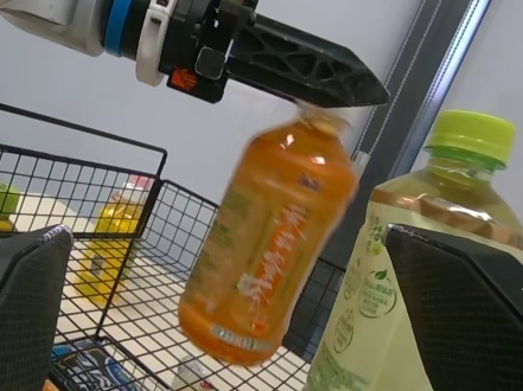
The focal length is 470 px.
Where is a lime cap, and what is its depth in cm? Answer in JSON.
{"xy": [482, 134], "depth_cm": 17.9}
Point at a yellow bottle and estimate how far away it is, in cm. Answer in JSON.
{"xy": [120, 215], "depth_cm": 55.4}
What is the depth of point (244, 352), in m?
0.23
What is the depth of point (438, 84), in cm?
71.8
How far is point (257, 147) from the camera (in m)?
0.23
